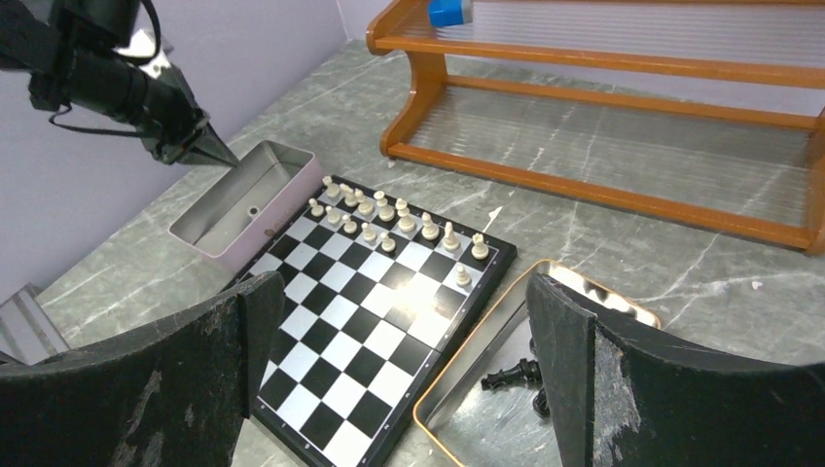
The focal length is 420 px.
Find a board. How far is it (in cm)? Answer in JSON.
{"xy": [382, 313], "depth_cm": 43.5}
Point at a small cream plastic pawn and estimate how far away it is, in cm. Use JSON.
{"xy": [316, 206], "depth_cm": 54.7}
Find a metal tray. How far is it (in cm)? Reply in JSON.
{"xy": [485, 427], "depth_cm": 36.2}
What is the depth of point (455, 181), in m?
0.55
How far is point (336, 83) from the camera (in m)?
0.78
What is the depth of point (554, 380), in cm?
12.0
